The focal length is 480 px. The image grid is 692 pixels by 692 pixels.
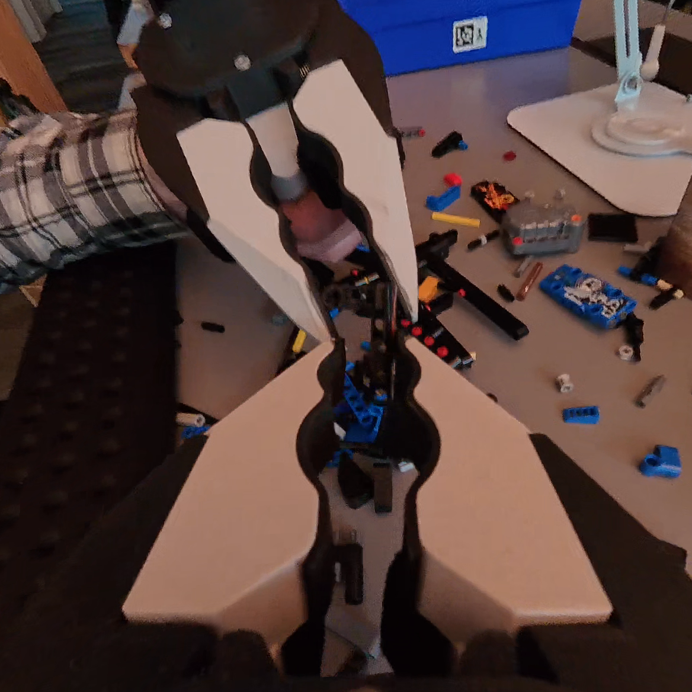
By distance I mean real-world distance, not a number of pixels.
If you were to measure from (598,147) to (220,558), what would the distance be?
48.3cm

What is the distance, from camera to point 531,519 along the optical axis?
0.239 ft

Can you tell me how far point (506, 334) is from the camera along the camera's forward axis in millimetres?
293

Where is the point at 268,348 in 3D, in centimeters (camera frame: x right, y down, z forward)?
(-5.0, 0.4, 31.7)

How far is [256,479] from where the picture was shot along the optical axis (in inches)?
3.24

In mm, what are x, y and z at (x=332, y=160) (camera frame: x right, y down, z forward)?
(-4, -66, 181)

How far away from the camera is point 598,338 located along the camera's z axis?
28.0cm

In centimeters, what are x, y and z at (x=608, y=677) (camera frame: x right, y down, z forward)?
(3.1, 3.9, 5.1)

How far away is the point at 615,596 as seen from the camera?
60 mm

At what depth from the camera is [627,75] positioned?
46.5 centimetres

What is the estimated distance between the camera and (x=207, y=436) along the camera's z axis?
0.093 metres

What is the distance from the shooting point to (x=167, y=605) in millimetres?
62

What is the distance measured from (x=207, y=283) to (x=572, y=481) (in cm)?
33.5

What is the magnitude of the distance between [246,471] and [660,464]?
0.209 m

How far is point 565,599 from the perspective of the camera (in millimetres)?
61
